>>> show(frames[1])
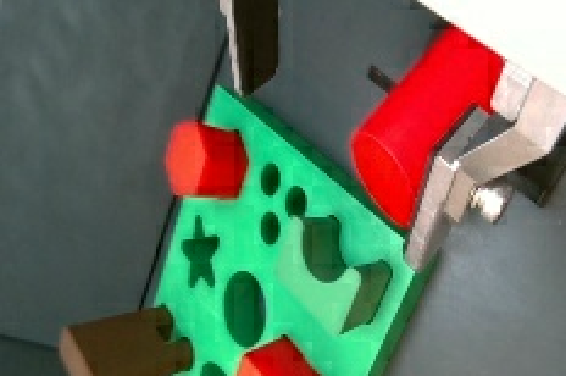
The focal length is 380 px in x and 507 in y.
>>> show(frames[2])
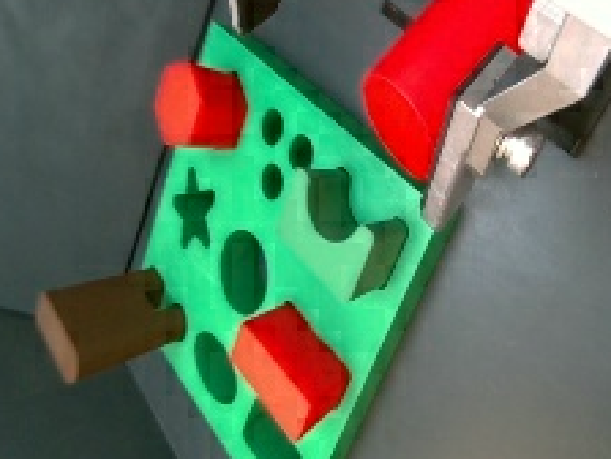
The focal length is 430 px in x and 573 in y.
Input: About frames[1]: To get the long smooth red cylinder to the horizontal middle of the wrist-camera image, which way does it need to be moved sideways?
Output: left
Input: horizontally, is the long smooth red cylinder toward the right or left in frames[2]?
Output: right
